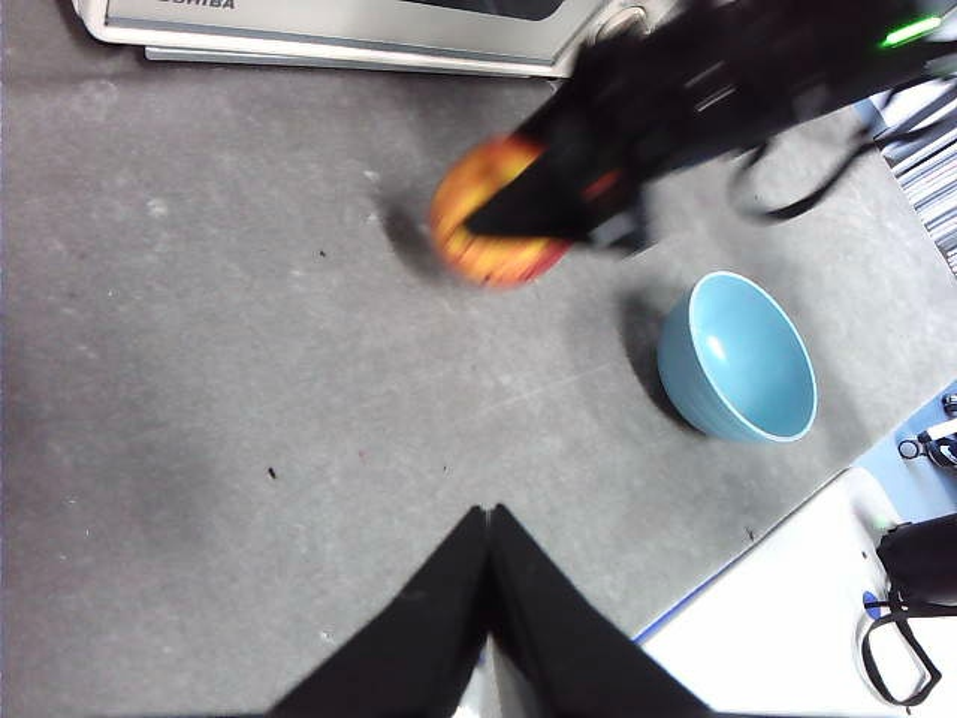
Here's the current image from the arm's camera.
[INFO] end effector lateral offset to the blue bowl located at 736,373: Right: 183 mm
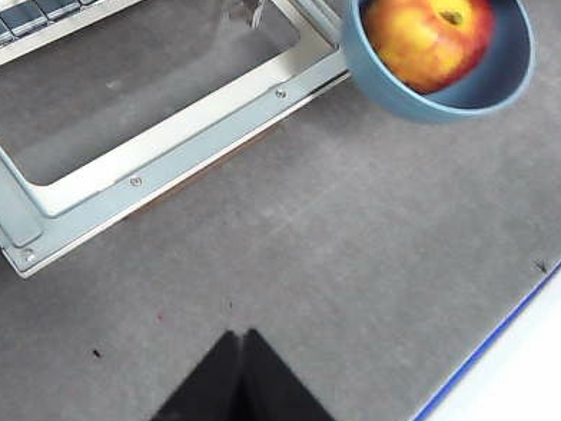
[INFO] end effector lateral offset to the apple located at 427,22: Right: 115 mm
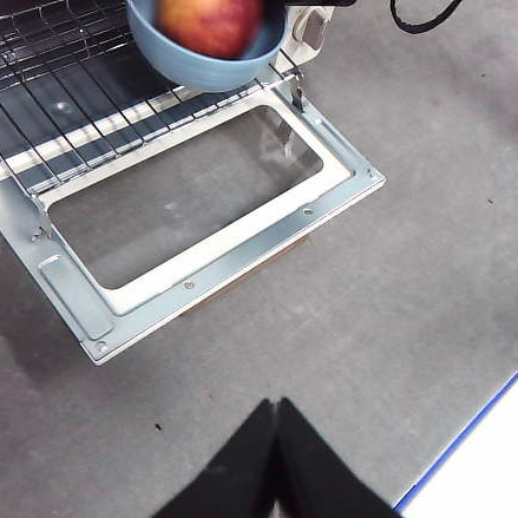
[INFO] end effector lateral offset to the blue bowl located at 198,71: Left: 58 mm
